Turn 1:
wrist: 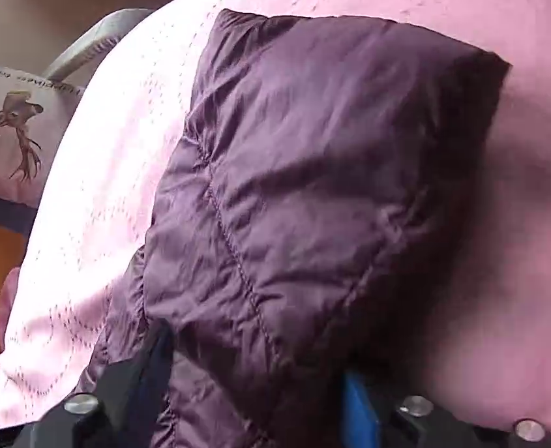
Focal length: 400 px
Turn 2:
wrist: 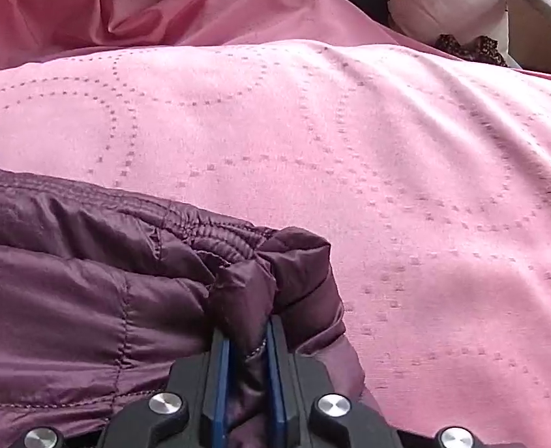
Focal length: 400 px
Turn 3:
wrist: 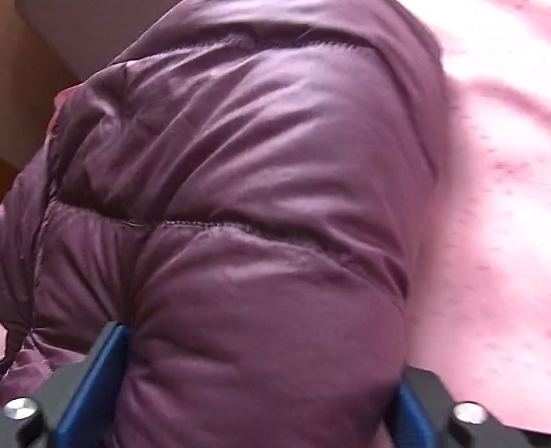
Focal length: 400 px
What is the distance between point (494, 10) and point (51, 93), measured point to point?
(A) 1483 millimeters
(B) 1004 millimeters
A
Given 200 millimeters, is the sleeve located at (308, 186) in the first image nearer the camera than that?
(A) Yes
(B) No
A
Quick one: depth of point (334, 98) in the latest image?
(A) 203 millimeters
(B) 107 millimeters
B
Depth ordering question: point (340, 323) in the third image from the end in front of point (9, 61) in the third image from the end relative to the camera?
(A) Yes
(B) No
A
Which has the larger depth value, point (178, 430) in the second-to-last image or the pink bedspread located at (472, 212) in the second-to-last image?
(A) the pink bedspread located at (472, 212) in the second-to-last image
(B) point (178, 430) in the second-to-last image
A
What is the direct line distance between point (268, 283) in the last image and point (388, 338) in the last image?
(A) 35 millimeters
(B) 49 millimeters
A
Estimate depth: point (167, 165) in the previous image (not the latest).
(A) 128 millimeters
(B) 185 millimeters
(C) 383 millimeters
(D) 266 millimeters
B
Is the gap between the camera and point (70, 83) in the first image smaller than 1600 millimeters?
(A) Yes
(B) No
A
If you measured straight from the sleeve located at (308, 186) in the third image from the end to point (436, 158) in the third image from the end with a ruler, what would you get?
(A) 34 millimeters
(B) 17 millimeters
A
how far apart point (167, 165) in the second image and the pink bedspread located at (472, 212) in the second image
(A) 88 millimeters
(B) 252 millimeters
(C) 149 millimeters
C
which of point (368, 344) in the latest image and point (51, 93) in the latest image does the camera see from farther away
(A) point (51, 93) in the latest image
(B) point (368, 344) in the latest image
A
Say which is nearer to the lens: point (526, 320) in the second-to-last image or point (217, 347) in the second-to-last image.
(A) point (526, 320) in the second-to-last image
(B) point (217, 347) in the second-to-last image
B
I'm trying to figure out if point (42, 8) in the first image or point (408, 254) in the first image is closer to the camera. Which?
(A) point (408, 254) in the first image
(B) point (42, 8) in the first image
A
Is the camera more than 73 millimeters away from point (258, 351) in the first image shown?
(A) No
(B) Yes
B
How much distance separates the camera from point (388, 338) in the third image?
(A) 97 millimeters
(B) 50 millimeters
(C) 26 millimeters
A
